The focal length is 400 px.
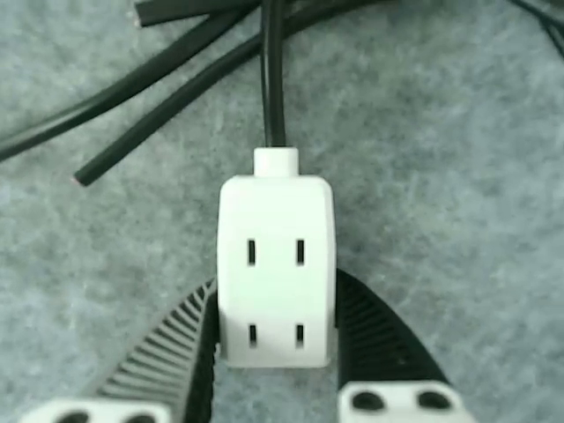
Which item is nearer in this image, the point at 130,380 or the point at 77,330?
the point at 130,380

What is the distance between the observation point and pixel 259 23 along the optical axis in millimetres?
110

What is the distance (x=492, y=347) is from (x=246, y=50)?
0.429 ft

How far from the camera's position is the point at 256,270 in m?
0.103

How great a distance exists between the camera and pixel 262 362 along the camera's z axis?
0.115m

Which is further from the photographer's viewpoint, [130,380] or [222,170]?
[222,170]

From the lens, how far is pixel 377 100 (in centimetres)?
12.1

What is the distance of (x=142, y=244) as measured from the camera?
4.91 inches

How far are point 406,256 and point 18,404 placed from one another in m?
0.146

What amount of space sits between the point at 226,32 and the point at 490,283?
0.116 metres

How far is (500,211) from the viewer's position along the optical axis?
0.423 feet

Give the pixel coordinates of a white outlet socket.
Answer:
[274, 238]

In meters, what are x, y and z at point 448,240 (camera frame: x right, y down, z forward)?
(0.057, 0.010, 0.132)

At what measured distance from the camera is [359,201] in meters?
0.128

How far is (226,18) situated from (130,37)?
27 mm

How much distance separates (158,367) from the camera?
3.43 inches

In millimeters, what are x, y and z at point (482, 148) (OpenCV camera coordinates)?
(64, -19, 124)
